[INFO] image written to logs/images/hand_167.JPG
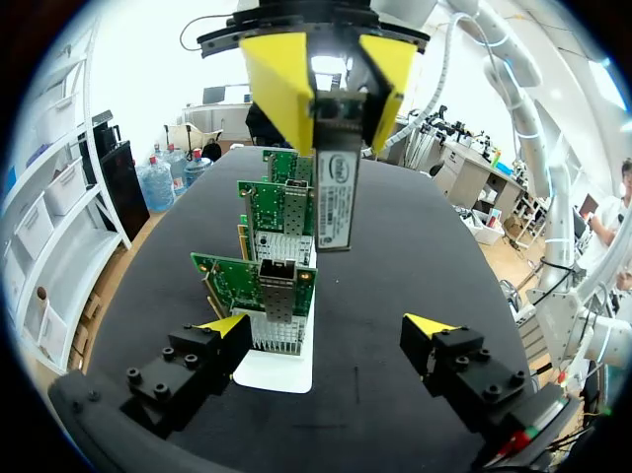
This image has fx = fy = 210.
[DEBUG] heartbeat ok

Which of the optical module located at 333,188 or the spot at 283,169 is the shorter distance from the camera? optical module located at 333,188
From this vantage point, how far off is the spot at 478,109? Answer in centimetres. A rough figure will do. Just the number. 197
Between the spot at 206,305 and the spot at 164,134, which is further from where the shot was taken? spot at 164,134
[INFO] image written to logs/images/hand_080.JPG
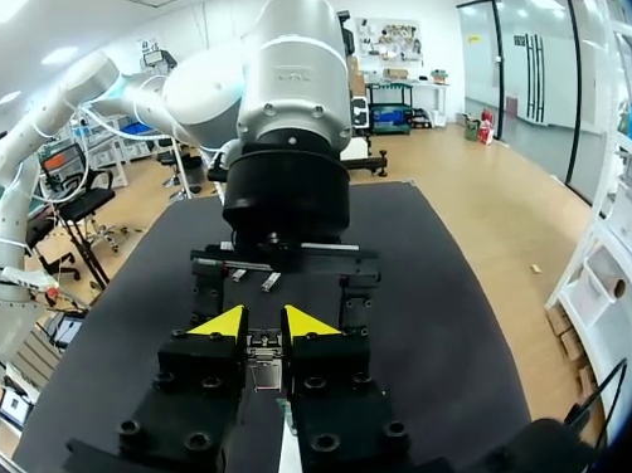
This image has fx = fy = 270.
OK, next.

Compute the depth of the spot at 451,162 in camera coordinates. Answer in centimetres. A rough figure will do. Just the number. 253
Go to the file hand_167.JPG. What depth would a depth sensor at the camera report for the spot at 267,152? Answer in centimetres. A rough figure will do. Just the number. 20
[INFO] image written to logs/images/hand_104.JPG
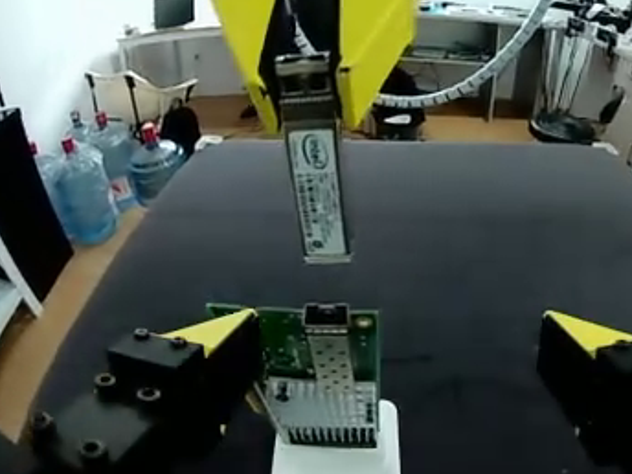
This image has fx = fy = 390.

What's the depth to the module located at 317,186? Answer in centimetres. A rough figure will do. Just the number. 13
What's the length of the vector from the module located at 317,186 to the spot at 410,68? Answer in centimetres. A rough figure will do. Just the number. 270
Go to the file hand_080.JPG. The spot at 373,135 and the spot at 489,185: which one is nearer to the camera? spot at 489,185
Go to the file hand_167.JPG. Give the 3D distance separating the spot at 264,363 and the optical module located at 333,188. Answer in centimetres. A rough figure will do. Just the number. 20
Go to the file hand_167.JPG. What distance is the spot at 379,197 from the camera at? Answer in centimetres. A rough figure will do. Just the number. 47
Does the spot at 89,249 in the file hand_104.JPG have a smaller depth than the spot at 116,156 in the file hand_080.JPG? Yes
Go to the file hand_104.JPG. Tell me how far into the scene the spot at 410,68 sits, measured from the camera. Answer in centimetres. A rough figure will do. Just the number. 248
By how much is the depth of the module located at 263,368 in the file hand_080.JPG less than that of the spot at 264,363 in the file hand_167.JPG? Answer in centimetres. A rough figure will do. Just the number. 8
